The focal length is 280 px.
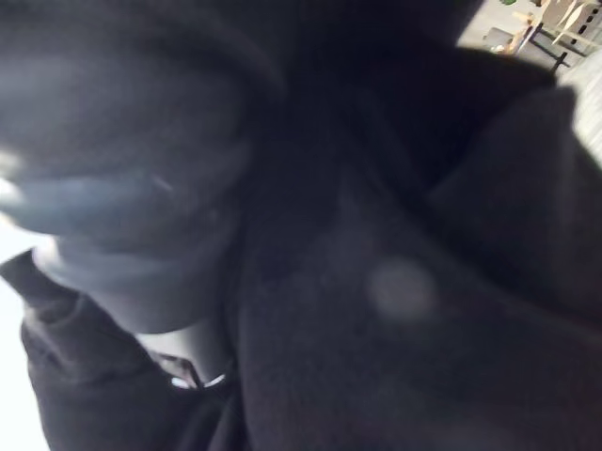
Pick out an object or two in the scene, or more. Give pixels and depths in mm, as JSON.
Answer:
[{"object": "cloth", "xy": [376, 283], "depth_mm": 59}]

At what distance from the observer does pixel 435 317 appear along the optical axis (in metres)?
0.055

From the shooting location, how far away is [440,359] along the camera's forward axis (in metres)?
0.052

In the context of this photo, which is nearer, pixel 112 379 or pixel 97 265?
pixel 97 265

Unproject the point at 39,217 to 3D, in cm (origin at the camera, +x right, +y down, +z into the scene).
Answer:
(-4.1, -0.3, 4.5)

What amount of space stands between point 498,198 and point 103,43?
0.072 metres

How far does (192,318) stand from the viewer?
0.064 m

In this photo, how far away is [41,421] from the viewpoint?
82mm

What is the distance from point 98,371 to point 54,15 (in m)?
0.085

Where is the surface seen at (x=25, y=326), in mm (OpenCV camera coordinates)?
(-82, 28, 85)

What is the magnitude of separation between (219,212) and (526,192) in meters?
0.062

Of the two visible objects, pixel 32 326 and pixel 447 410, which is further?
pixel 32 326

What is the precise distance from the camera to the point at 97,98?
0.128 feet

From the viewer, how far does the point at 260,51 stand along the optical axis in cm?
4.7

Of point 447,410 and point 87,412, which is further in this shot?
point 87,412

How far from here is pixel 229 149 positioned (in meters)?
0.053

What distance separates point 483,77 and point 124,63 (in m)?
0.068

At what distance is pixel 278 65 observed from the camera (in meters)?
0.052
